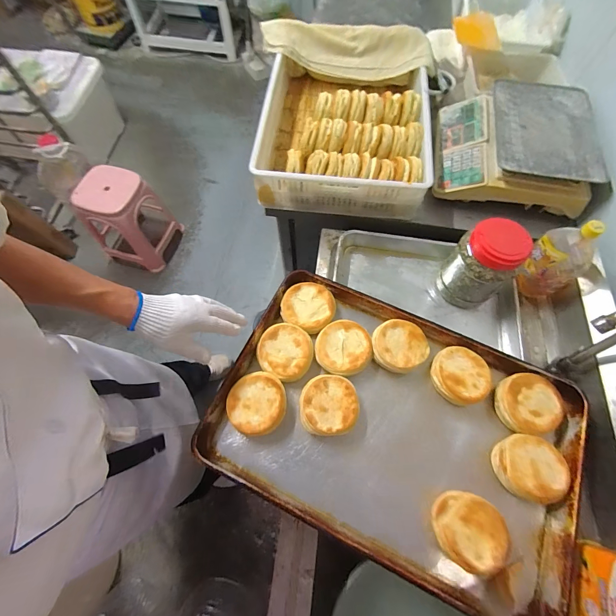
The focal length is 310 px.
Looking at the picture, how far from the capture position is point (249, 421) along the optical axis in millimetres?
545

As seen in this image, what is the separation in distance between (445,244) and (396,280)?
14.8 centimetres

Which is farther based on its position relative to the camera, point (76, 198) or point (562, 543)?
point (76, 198)

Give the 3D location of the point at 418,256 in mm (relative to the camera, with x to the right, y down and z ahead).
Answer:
(279, -129, 782)

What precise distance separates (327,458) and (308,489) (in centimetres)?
5.9

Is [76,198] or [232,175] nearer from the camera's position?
[76,198]

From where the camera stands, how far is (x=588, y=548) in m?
0.494

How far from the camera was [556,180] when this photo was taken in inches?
28.33

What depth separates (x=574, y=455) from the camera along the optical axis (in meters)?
0.530

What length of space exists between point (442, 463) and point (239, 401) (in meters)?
0.380

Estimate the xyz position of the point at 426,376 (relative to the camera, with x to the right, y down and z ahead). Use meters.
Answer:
(0.237, 0.137, 0.619)

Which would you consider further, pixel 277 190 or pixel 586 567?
pixel 277 190

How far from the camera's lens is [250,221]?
1935 mm

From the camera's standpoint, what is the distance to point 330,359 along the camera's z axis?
0.594 meters

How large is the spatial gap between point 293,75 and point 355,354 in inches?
38.65

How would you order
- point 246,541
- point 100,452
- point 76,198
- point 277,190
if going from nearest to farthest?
point 100,452, point 277,190, point 246,541, point 76,198

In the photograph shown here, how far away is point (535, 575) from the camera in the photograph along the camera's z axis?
1.596 ft

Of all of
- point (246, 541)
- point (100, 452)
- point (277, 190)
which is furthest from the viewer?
point (246, 541)

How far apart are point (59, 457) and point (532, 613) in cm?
68.3

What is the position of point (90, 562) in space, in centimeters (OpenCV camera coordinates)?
(-35.7, 41.7, 50.7)

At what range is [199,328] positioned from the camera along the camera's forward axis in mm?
504

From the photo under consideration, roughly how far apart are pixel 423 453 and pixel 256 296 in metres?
1.214

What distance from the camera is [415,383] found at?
0.613 metres
